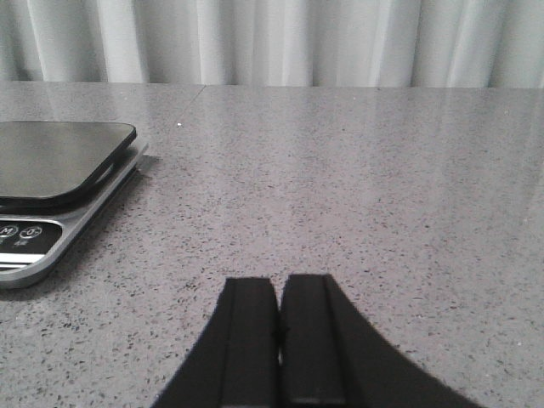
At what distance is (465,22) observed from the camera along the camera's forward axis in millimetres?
617

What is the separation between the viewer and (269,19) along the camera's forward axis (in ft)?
2.118

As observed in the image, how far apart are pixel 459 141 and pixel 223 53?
0.383 m

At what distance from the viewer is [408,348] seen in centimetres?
20.1

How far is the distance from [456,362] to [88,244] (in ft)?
0.739

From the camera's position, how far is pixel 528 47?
0.638 m

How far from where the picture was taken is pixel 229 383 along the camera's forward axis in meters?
0.072

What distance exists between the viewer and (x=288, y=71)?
2.183ft

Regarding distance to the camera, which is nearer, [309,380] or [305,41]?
[309,380]

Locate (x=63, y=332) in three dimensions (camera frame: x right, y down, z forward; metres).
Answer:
(-0.102, 0.069, 0.210)

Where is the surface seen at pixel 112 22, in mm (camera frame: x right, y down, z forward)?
(-238, -261, 642)

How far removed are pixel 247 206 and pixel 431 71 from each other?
19.02 inches

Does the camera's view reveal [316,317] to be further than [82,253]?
No

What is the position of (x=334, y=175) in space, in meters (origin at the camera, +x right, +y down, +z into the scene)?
(0.058, -0.017, 0.372)

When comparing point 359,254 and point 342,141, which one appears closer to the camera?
point 359,254

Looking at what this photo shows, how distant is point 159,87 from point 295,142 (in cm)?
30.4

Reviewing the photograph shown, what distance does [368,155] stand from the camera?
0.412 m

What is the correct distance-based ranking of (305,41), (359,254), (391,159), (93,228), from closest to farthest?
(359,254) < (93,228) < (391,159) < (305,41)

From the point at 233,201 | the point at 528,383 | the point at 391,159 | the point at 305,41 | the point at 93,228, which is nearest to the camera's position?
the point at 528,383

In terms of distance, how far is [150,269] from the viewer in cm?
25.5

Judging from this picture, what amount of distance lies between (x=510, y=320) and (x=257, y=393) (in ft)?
0.644

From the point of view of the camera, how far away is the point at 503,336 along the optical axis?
20.8 centimetres

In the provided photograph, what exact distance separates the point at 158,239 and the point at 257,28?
0.477m
